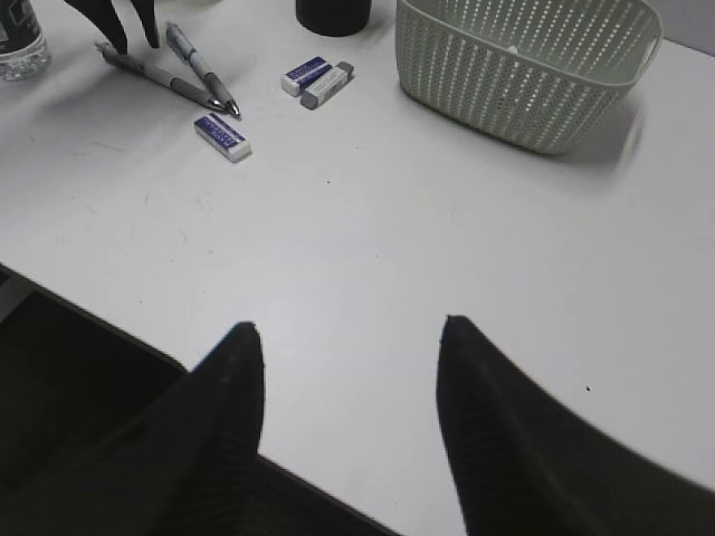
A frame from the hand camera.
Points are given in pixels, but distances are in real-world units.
Find the distance between the spot at (537,488) and the spot at (534,306). Reply in plain English.
The real-world distance between the spot at (537,488) and the spot at (534,306) is approximately 33.8 cm.

If you measured from the camera, would the spot at (177,423) or the spot at (460,131) be closer? Reply in plain English.
Between the spot at (177,423) and the spot at (460,131), the one that comes first in depth is the spot at (177,423).

Between the spot at (534,306) and the spot at (68,91), which is at greater depth? Reply in plain English.
Given the spot at (534,306) and the spot at (68,91), the farther one from the lens is the spot at (68,91).

